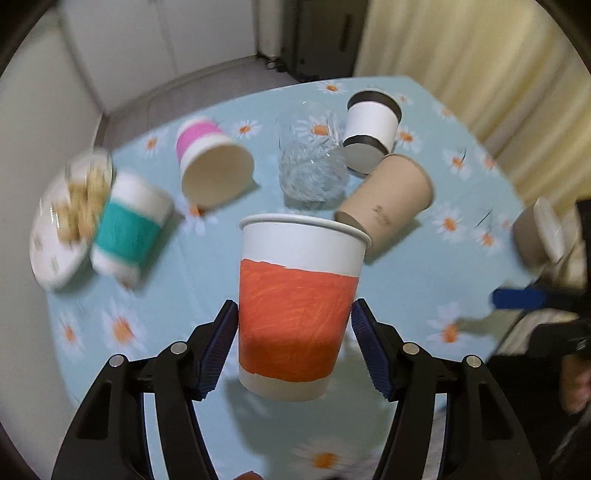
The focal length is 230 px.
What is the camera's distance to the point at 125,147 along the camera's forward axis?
0.26m

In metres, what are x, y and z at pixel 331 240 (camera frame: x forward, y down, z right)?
(0.099, -0.003, 0.015)

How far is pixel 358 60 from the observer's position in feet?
2.77

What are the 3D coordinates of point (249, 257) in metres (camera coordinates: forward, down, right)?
(0.108, 0.005, -0.023)

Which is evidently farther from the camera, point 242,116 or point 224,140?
point 242,116

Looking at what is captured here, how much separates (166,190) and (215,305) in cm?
15.3

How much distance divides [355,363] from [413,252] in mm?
132

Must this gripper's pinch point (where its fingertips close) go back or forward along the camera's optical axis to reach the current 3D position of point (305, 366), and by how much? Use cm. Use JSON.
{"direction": "back", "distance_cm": 3.1}

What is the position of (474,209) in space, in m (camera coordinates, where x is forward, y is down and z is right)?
(0.258, -0.056, 0.263)

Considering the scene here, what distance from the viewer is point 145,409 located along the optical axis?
0.15 m

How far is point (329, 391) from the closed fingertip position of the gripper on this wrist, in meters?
0.11

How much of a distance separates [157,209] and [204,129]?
0.303 ft

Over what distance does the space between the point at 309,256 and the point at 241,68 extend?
148.2 cm

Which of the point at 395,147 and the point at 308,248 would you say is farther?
the point at 395,147

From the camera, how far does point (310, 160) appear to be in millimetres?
193

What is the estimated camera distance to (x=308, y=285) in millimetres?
98

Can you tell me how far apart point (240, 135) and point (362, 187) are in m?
0.18

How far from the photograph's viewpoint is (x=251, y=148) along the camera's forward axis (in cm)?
26.4

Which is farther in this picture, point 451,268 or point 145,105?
point 145,105

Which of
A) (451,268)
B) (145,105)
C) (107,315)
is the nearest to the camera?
(107,315)

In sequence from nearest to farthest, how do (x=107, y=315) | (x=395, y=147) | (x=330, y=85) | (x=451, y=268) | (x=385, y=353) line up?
(x=385, y=353)
(x=107, y=315)
(x=451, y=268)
(x=395, y=147)
(x=330, y=85)

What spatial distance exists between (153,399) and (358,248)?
0.776 feet

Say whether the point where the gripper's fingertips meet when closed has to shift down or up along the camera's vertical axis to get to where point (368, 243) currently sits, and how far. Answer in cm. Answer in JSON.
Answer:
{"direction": "up", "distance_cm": 3.7}

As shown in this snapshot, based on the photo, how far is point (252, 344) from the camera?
0.10m

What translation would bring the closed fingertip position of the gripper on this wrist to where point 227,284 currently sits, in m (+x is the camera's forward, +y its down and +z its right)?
(0.076, 0.000, -0.065)

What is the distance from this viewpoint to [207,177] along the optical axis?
19.4 cm

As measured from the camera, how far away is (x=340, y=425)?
0.538ft
